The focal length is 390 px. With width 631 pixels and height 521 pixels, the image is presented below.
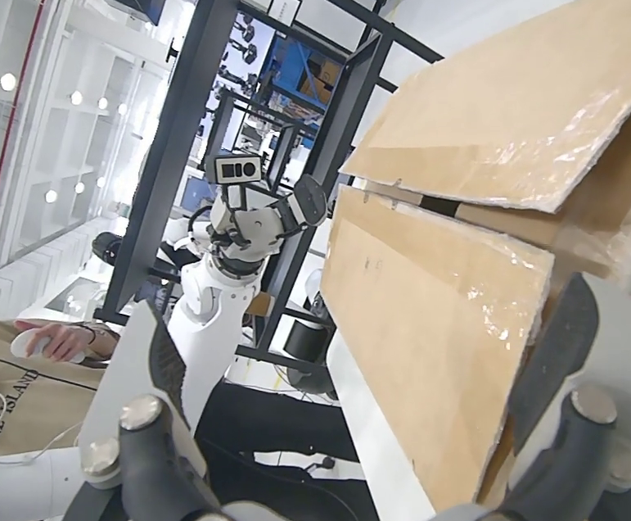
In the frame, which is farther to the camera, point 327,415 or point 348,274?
point 327,415

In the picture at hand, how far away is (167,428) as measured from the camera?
0.268 ft

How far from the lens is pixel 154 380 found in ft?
0.318

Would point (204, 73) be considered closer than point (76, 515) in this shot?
No

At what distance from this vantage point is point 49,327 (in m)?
1.020

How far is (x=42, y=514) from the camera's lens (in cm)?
58.7

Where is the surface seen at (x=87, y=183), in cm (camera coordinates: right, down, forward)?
(-302.2, -98.0, 562.6)

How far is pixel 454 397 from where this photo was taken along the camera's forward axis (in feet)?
0.519

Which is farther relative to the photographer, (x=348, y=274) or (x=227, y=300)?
(x=227, y=300)

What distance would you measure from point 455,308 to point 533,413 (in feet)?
0.316

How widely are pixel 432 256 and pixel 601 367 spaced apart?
138 millimetres

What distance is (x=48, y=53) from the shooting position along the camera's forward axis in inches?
168.87

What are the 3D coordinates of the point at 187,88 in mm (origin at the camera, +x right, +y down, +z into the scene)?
(-251, -328, 797)

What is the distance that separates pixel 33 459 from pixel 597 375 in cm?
74.3

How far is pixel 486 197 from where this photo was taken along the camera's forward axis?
0.159 meters

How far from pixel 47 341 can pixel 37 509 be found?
50.3cm

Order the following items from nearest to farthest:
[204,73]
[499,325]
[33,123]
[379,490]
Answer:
[499,325] < [379,490] < [204,73] < [33,123]

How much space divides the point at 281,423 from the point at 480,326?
39.06 inches

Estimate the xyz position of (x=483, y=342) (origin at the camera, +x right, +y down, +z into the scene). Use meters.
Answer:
(0.064, 0.033, 0.145)

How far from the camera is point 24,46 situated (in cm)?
434.8

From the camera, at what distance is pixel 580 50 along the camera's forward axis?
0.145 m

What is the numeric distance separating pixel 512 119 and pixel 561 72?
0.027 metres

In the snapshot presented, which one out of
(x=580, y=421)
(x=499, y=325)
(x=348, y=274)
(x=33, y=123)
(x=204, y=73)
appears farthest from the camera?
(x=33, y=123)
